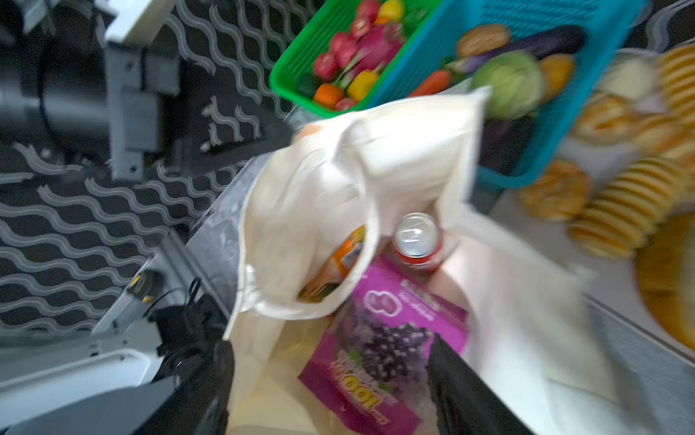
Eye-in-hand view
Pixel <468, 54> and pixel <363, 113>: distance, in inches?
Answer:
Roughly 17.1 in
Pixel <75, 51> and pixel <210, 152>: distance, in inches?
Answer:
Roughly 3.2 in
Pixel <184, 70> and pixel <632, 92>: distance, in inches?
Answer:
Roughly 22.8 in
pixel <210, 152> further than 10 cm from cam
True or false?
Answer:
True
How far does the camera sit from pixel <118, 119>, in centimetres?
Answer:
Roughly 11.7 cm
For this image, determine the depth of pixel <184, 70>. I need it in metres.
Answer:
Roughly 0.141 m
